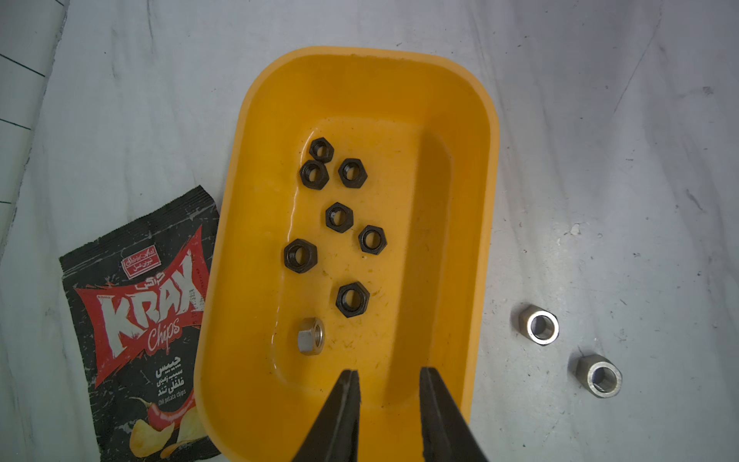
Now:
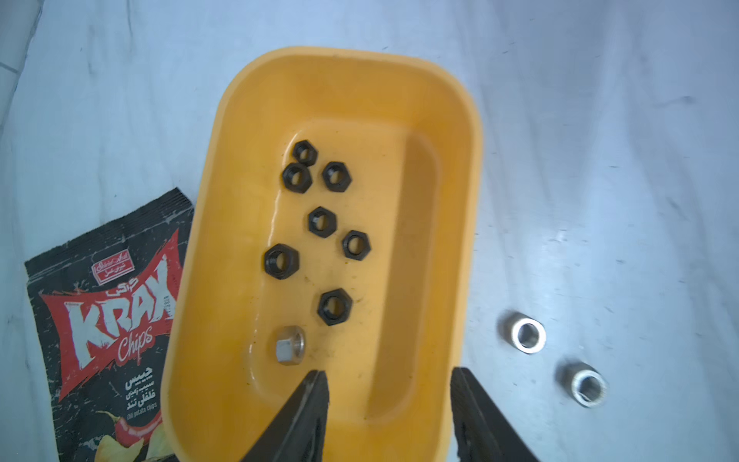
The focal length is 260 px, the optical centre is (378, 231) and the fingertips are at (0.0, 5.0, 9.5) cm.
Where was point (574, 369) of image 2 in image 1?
[588, 360]
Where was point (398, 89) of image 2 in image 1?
[412, 87]
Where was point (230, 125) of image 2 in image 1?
[252, 125]
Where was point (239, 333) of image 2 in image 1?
[262, 325]
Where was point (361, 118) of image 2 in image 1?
[375, 115]
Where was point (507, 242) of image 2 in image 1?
[521, 236]
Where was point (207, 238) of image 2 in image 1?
[232, 235]
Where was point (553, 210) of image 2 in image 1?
[568, 204]
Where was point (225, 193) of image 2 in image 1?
[247, 191]
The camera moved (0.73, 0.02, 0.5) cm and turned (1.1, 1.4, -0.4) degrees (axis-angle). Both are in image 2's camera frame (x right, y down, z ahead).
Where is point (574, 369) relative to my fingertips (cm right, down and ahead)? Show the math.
In image 1: (588, 360)
Lens distortion: small
With the camera's turn undone = (588, 360) rotated by (-1.1, -1.4, 0.4) degrees = (579, 365)
Shift in x = 579 − 574 = 5 px, too small to triangulate
Depth by eye ≈ 18.6 cm
Right of the camera ≈ 14.0 cm
Down from the camera ≈ 9.3 cm
Offset = (right, down, depth) − fingertips = (14.0, 9.3, 18.6) − (0.0, 5.0, 9.5) = (14.0, 4.3, 9.1) cm
Would closing now pinch that exact spot? no
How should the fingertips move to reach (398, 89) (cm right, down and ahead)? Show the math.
In image 1: (412, 87)
Lens distortion: small
With the camera's turn undone = (412, 87) rotated by (-1.1, -1.4, 0.4) degrees = (406, 94)
Shift in x = 406 − 398 = 8 px, too small to triangulate
Depth by eye ≈ 16.9 cm
Right of the camera ≈ 1.3 cm
Down from the camera ≈ -8.7 cm
Offset = (right, down, depth) − fingertips = (1.3, -8.7, 16.9) − (0.0, 5.0, 9.5) = (1.3, -13.7, 7.4) cm
Would closing now pinch that exact spot? no
